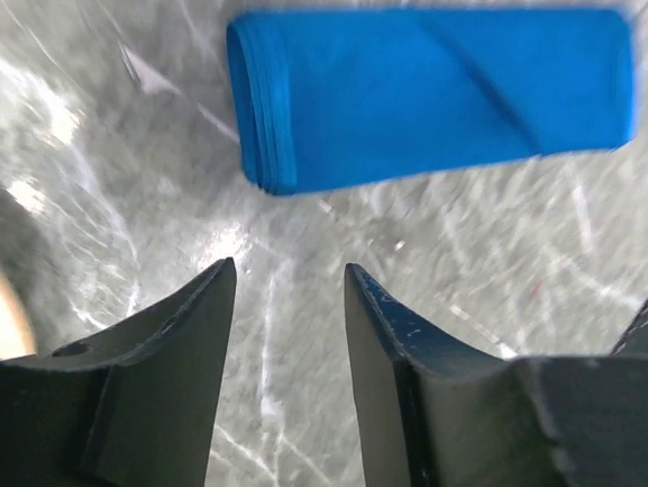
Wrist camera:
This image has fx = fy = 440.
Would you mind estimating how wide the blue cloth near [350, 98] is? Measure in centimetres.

roughly 8.0 cm

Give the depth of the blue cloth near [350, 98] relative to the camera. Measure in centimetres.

roughly 19.9 cm

